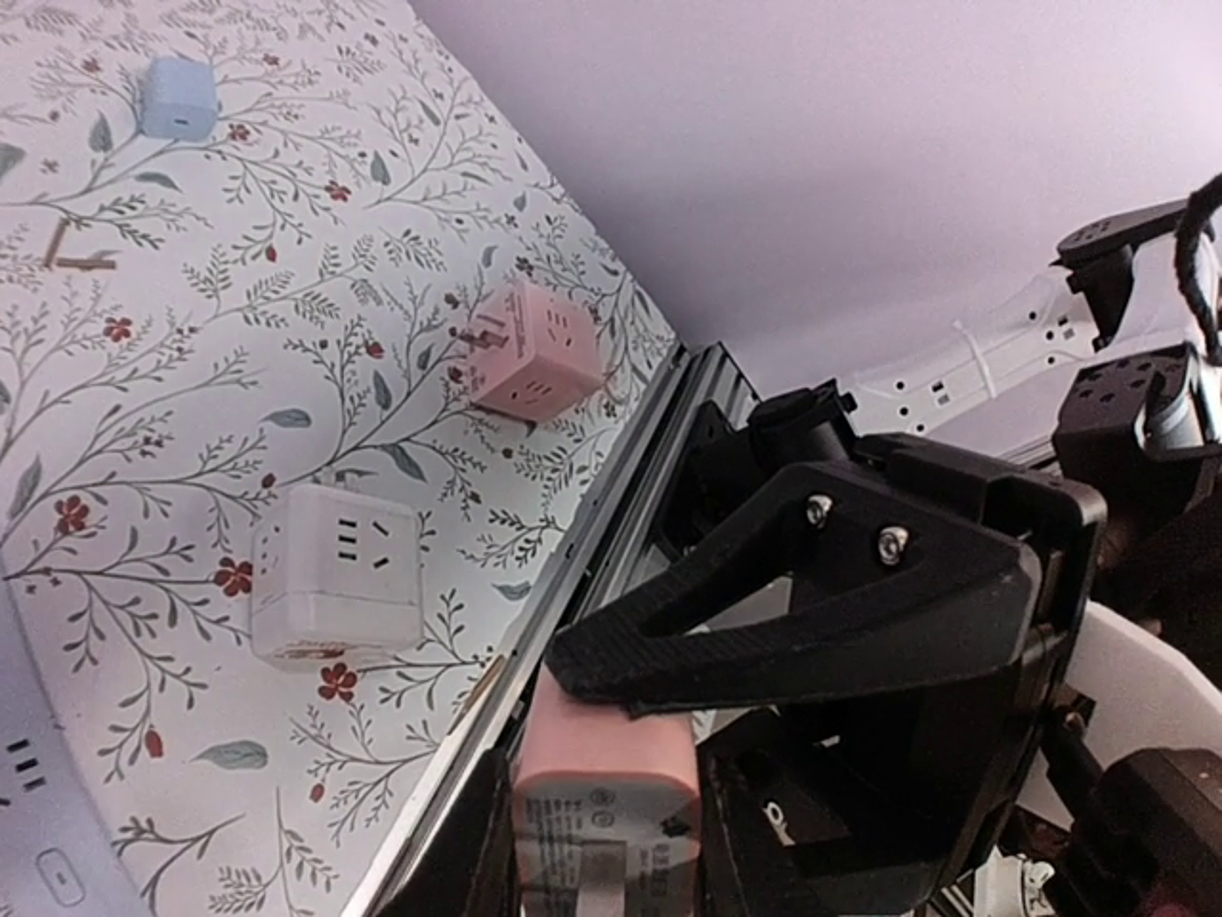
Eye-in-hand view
Q1. Packing a shelf left to right in the order shown in the photo, does the pink adapter at (x=526, y=348) go in after or before the white adapter at (x=340, y=570)?
A1. after

Q2. With image rows numbered from the top starting at zero, is the row number of the pink adapter at (x=526, y=348) smaller than that of the white adapter at (x=340, y=570)?
A2. yes

Q3. After a quarter turn counterclockwise, is the white adapter at (x=340, y=570) above or below the pink adapter at (x=526, y=348)?
A3. below

Q4. With image rows numbered from the top starting at zero, is the row number of the white adapter at (x=340, y=570) smaller than that of the pink adapter at (x=526, y=348)?
A4. no

